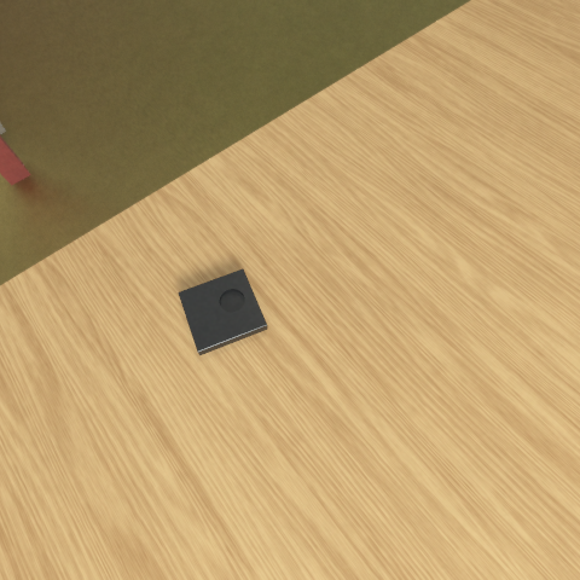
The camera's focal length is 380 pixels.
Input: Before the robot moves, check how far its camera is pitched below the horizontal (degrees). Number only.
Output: 64
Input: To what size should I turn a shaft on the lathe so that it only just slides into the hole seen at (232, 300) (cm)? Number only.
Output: 2
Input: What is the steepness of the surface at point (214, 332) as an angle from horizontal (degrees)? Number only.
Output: 0
